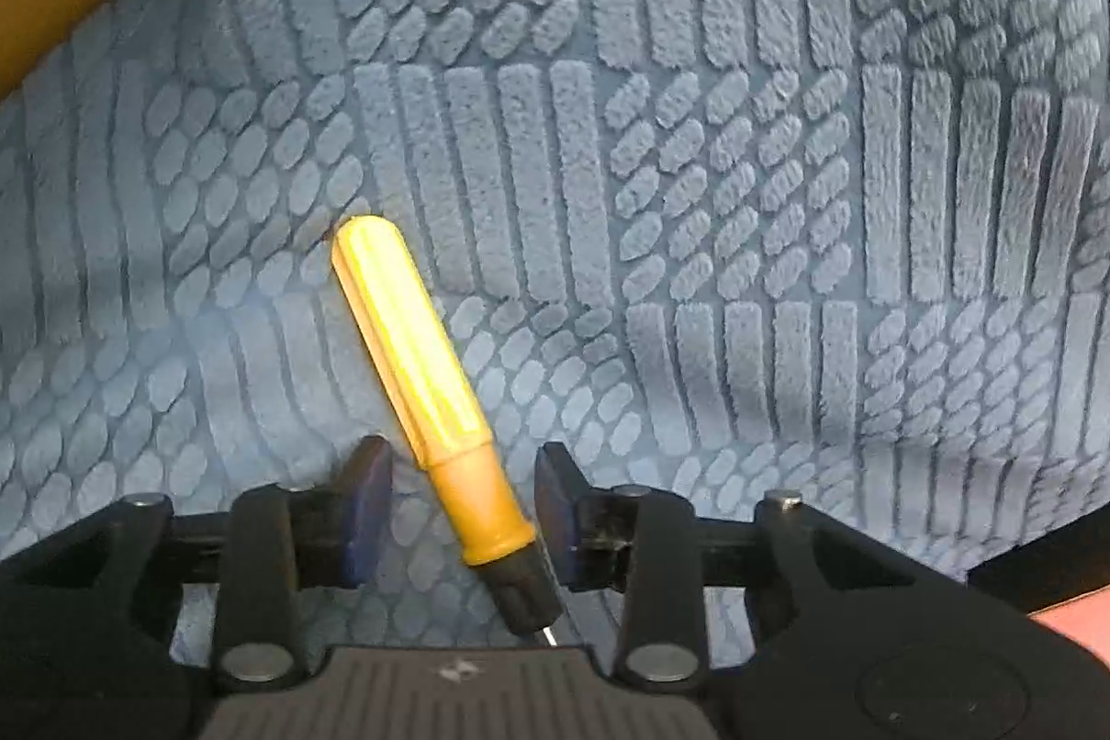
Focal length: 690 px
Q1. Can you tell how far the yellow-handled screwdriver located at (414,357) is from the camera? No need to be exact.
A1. I'd say 17 centimetres.

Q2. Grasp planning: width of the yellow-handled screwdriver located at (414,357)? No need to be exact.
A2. Looks like 2 centimetres.

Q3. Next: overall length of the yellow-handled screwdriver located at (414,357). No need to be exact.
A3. around 12 centimetres

